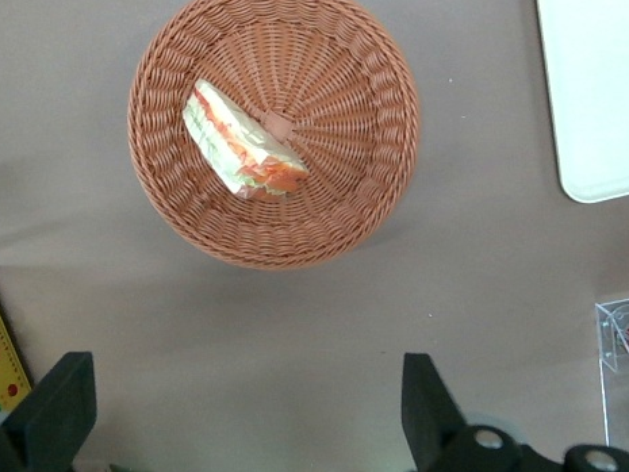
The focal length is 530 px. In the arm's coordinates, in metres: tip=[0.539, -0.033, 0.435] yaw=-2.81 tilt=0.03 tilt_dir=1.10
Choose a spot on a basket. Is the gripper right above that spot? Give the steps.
Basket: at (286, 45)
Spot straight below the gripper: (285, 178)
Error right in the picture: about 0.000 m
Error up in the picture: about 0.133 m
Picture right, in the arm's axes = (cos(yaw), sin(yaw)) = (cos(-2.81), sin(-2.81)) = (-0.946, -0.326)
Picture up, in the arm's axes = (-sin(yaw), cos(yaw)) = (0.326, -0.946)
Move = error right * picture right + error up * picture up = 0.000 * (-0.946, -0.326) + 0.133 * (0.326, -0.946) = (0.043, -0.126) m
New position = tip + move = (0.539, -0.033) + (0.043, -0.126) = (0.582, -0.159) m
Distance to move = sqrt(0.043^2 + (-0.126)^2) = 0.133 m
Lined up (within 0.02 m)? 0.133 >= 0.02, so no
